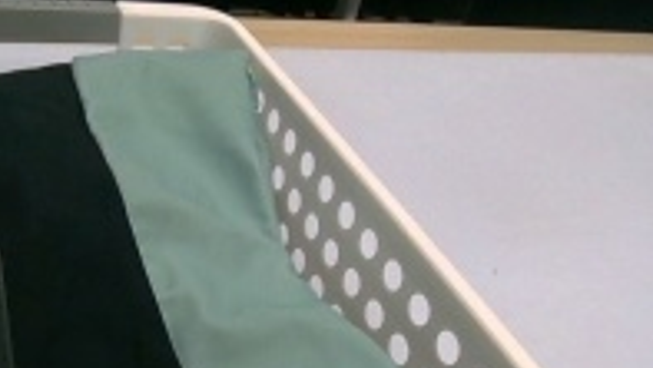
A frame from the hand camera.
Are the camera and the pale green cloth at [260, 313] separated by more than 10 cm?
Yep
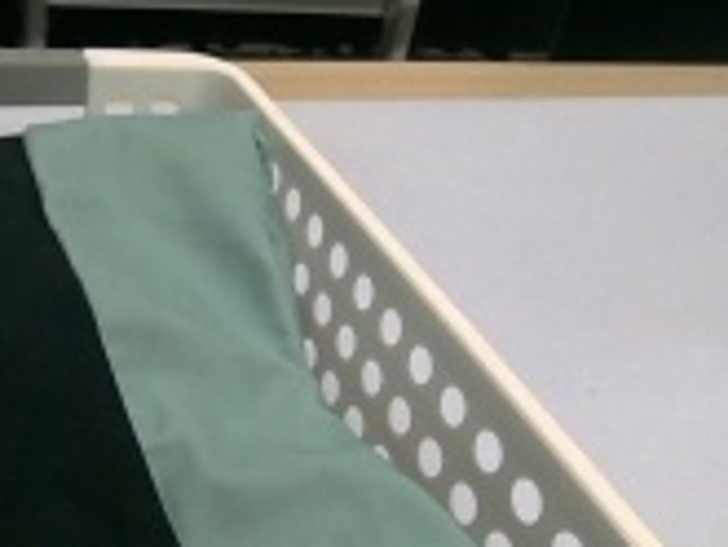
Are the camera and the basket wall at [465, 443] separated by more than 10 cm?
Yep
